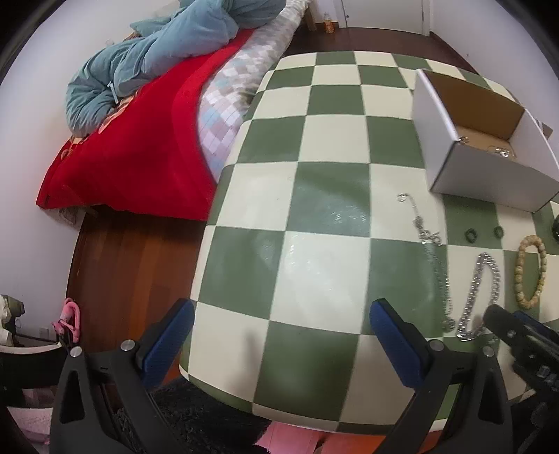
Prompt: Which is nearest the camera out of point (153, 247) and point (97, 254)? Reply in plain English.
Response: That's point (153, 247).

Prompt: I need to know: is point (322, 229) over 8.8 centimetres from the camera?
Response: Yes.

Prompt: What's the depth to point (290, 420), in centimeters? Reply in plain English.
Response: About 13.6 centimetres from the camera.

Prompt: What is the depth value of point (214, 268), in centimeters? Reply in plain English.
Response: The depth is 20.6 centimetres.

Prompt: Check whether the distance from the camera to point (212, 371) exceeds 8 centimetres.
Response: Yes.

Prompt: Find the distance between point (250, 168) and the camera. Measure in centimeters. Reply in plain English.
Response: Looks like 23.8 centimetres.

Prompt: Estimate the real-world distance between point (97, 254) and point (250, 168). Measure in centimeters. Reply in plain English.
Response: It comes to 142.7 centimetres.

